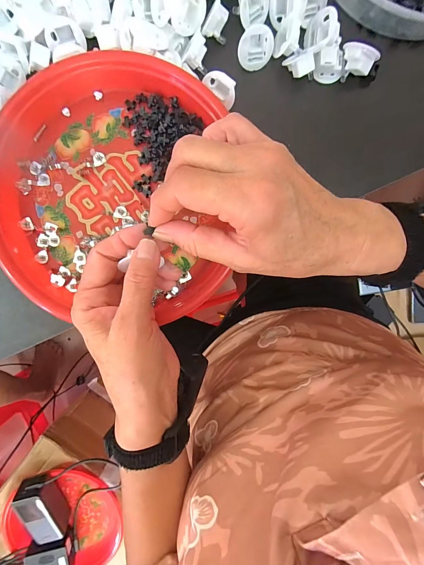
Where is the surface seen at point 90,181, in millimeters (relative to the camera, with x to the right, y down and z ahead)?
(-119, -99, 269)

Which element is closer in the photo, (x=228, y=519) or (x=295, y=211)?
(x=295, y=211)

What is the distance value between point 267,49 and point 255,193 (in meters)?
0.215

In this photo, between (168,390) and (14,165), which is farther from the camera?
(14,165)

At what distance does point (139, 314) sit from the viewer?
0.173 meters

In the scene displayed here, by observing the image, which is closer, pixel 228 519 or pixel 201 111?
pixel 228 519

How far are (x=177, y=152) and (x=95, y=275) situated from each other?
0.322ft

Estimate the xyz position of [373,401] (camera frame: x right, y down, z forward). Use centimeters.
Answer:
(11.8, 8.7, 20.1)

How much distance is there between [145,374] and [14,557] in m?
0.728

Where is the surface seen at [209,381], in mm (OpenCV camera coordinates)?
(-3, 116, 324)

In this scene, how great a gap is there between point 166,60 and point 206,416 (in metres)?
0.347

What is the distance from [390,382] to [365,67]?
0.275 meters

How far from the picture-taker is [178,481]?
24.0cm

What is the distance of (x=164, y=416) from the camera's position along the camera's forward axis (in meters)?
0.204

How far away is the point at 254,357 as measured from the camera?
301mm

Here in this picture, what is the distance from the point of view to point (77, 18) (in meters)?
0.242

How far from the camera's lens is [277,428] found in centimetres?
23.1

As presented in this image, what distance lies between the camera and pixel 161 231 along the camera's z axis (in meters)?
0.179

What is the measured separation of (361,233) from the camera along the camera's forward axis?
16.8 cm

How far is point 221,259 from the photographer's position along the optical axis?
0.174 metres

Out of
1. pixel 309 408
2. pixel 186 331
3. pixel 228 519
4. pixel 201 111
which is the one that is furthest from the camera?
pixel 186 331

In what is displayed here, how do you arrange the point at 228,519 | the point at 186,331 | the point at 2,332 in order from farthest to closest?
1. the point at 186,331
2. the point at 2,332
3. the point at 228,519

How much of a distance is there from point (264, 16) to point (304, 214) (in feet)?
0.790
